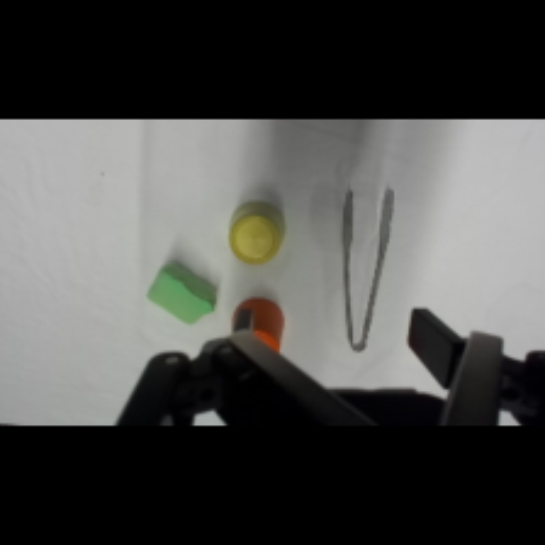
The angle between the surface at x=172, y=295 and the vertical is 45 degrees.
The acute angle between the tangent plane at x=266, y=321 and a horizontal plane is 79 degrees.
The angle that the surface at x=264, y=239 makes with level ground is 1 degree.
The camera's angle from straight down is 15 degrees.
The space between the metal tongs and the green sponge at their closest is 181 millimeters.
